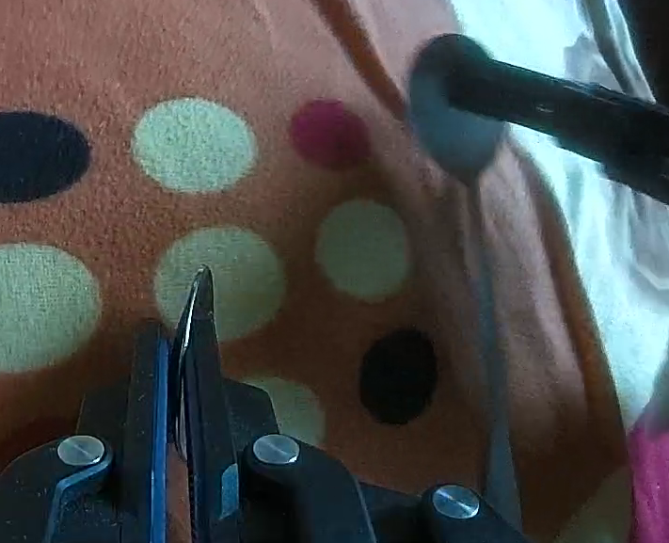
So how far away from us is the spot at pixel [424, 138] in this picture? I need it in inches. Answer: 8.4
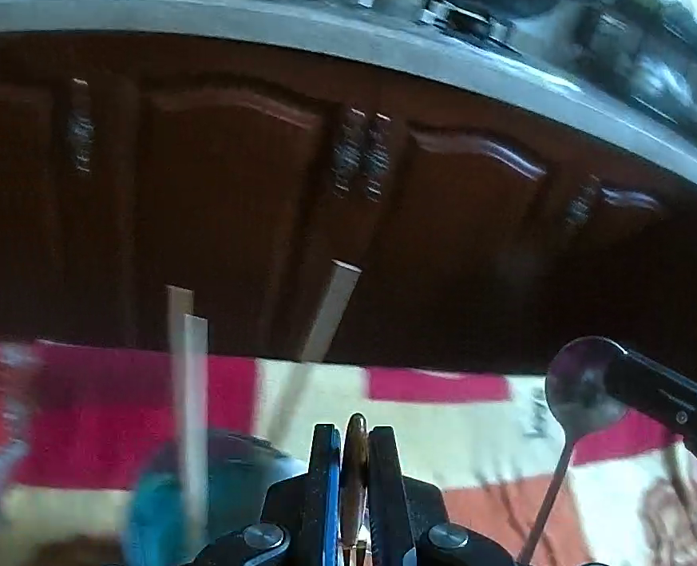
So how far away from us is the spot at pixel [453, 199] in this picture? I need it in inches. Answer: 31.5
